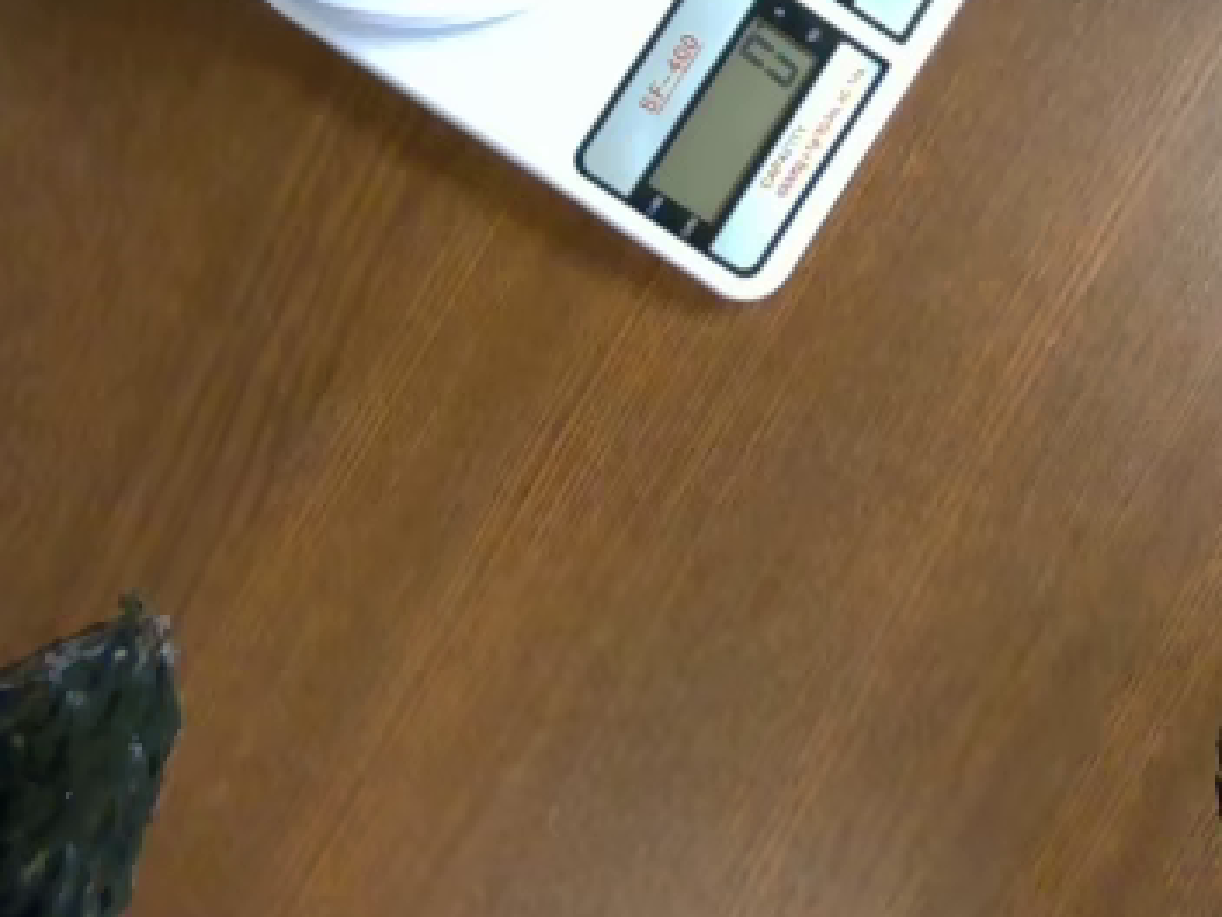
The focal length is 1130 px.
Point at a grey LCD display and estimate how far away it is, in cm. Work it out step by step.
Location: (751, 92)
Edge pixels: (679, 203), (786, 36)
Apparent size = √((786 − 679)² + (203 − 36)²) = 198 px
Physical size ≈ 5.1 cm
Depth = focal length × physical size ÷ apparent size = 1130 × 5.1 ÷ 198 = 29.1 cm
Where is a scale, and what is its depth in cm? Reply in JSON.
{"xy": [671, 22], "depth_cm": 28.9}
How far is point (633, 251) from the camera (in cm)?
30.8
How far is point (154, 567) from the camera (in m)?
0.307
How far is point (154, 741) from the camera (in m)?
0.093
